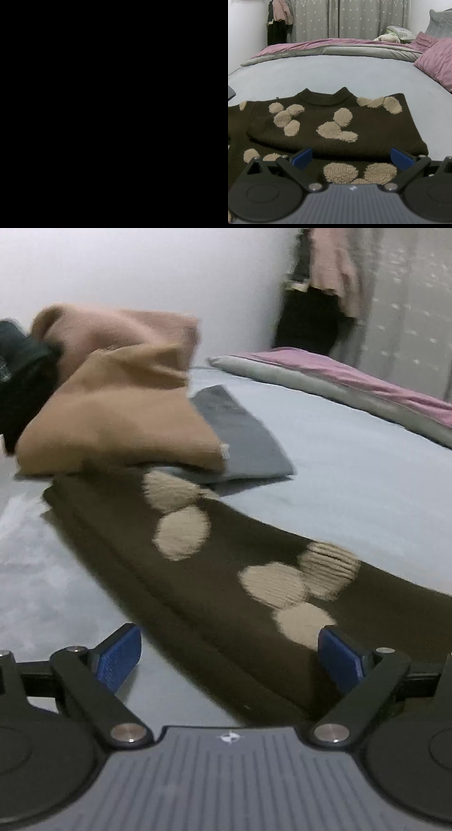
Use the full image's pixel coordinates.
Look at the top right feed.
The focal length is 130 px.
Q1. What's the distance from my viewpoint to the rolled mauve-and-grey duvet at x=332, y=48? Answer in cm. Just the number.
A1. 87.7

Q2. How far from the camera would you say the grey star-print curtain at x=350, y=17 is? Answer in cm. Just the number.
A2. 181.1

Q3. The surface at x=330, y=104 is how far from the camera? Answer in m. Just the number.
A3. 0.322

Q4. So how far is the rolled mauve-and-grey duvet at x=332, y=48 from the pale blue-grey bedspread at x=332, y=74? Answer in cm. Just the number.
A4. 45.5

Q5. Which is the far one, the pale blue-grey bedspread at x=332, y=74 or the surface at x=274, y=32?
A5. surface at x=274, y=32

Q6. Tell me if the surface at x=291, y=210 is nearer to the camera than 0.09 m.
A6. yes

